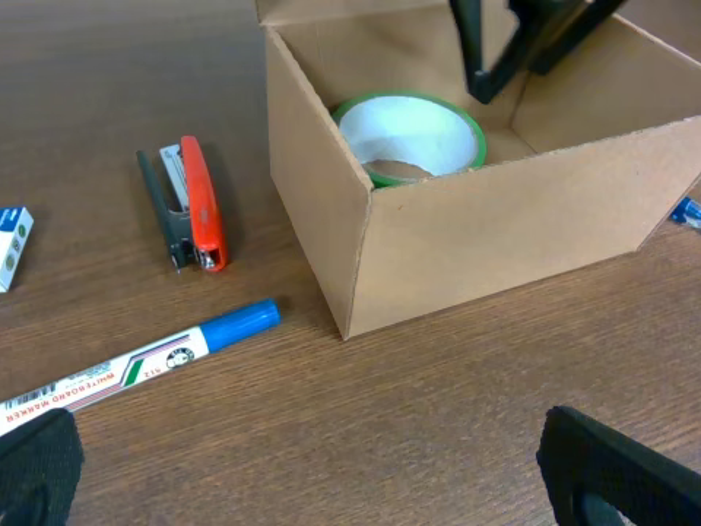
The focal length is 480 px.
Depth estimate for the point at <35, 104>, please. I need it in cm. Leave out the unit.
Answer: 34.6
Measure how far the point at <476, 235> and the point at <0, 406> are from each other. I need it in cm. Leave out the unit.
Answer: 21.6
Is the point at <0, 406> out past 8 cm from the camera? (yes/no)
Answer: yes
